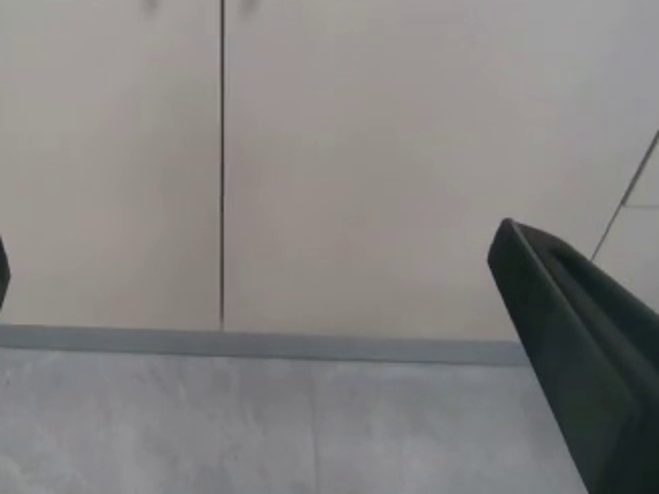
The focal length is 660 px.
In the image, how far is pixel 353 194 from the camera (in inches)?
26.97

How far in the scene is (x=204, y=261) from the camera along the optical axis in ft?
2.394

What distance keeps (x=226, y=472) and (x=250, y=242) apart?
0.990 feet

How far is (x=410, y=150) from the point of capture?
655 mm

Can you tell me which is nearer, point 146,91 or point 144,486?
point 146,91

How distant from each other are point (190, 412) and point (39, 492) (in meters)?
0.218

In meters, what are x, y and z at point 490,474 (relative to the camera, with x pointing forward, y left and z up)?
(0.853, -0.197, -0.285)

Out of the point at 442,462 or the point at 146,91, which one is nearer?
the point at 146,91

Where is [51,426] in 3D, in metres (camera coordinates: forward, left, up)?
(0.800, 0.365, -0.236)

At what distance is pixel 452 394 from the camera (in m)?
0.929

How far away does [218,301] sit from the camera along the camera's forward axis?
0.780m

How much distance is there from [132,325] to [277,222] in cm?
24.9

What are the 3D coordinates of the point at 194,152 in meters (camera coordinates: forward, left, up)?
(0.625, 0.132, 0.093)

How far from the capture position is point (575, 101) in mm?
638

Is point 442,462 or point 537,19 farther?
point 442,462

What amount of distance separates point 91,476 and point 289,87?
529 millimetres

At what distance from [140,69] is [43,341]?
0.495 m

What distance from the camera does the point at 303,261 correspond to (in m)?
0.747

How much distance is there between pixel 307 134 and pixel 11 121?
0.918 ft

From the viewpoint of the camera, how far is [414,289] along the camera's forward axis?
0.799m

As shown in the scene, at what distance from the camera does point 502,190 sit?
0.703 m
